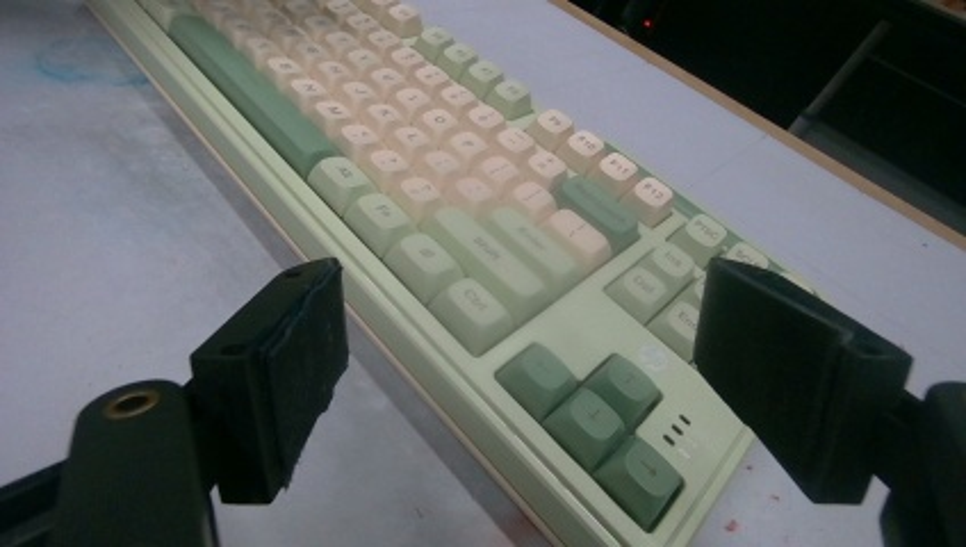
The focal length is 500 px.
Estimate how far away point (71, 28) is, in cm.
24.5
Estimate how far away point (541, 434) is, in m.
0.135
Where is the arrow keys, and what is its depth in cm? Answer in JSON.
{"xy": [604, 420], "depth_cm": 13.6}
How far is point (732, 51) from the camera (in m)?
1.571
